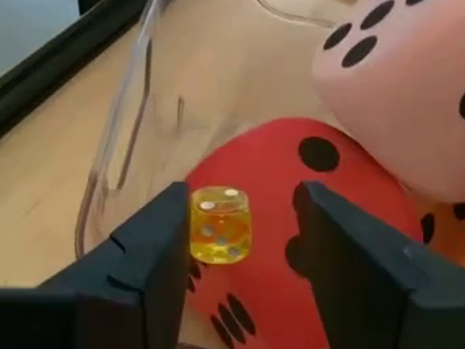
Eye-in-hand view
**Question:** If the pink die located at x=453, y=38 and the small yellow die located at x=221, y=225 traded places, would the pink die located at x=453, y=38 then be on the left or right of the small yellow die located at x=221, y=225 in the photo?
**Answer:** left

**Question:** In image terms, which way, right or left, should the gripper shift to go from the small yellow die located at x=221, y=225 over to the pink die located at x=453, y=38?
**Answer:** right

